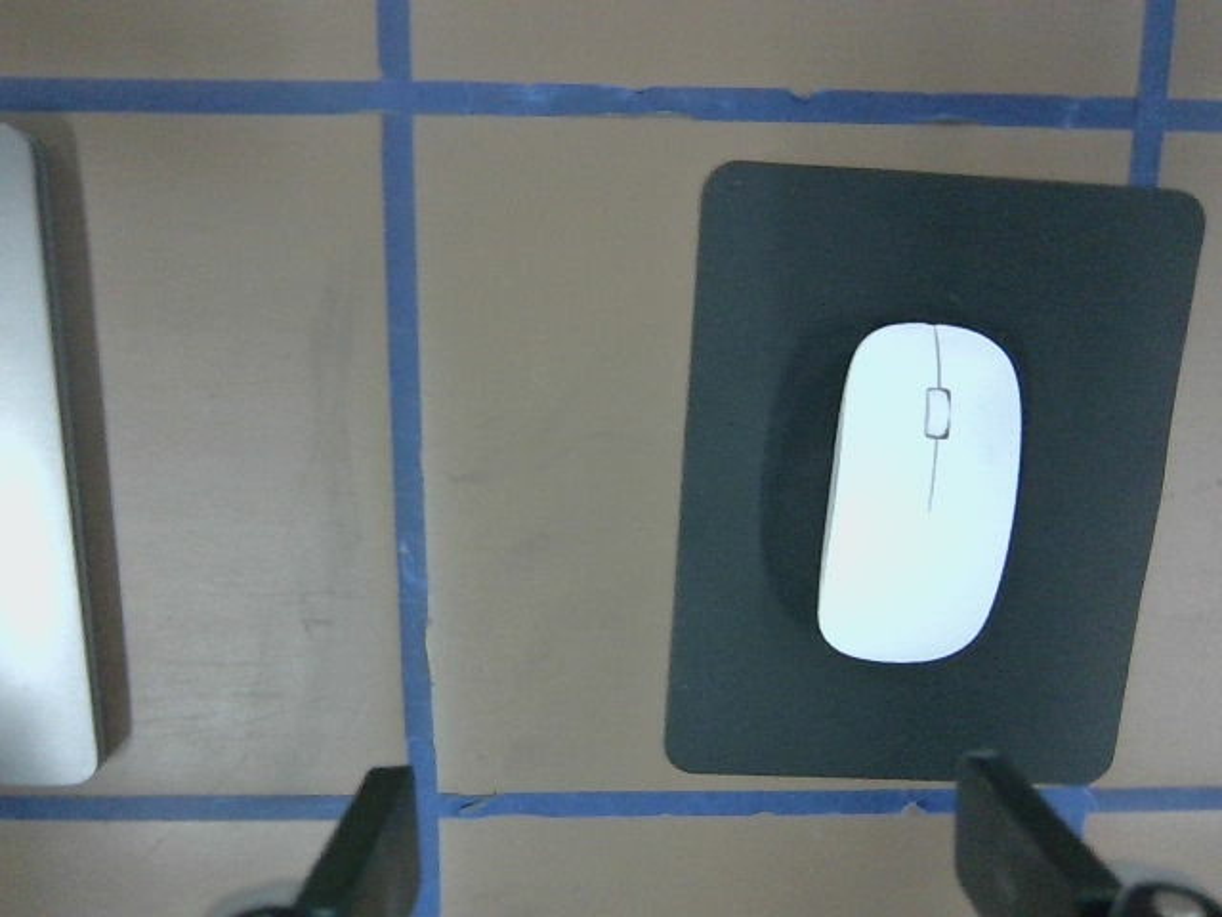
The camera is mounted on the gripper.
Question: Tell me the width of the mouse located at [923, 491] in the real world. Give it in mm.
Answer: Approximately 58 mm.

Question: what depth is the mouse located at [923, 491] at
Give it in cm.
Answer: 27.5 cm or so.

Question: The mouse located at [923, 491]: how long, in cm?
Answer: 11.0 cm, roughly.

